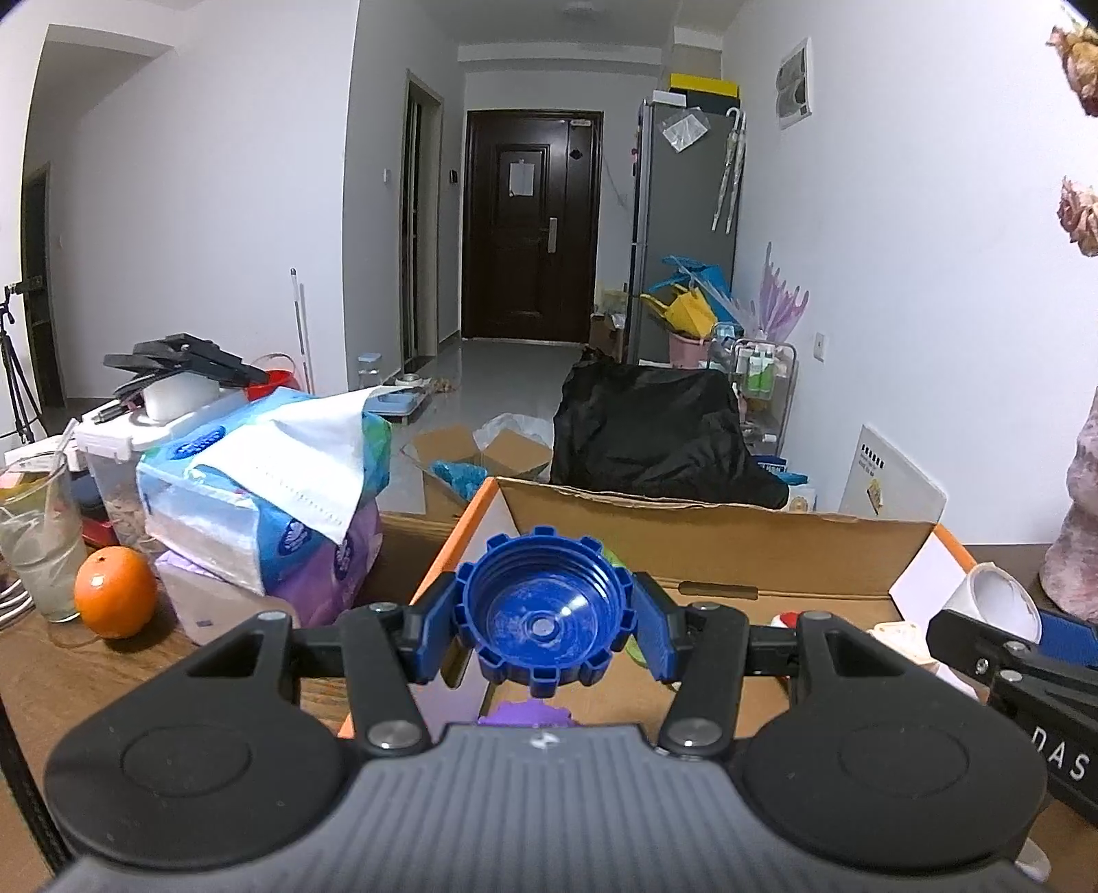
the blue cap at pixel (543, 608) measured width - 4.8 cm
